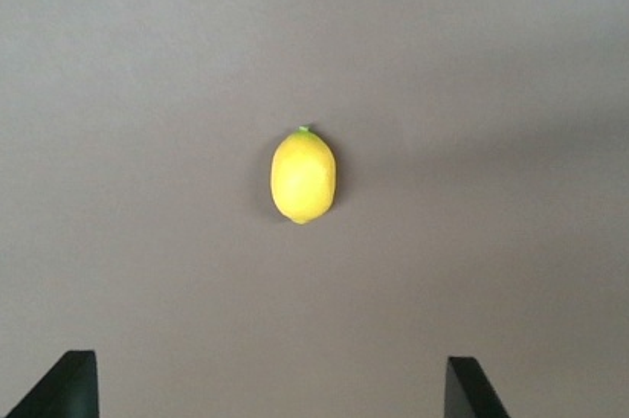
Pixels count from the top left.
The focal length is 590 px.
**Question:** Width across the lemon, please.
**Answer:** The lemon: about 58mm.

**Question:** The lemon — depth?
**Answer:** It's about 541mm away.

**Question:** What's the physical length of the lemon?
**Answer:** I'd guess 91mm.

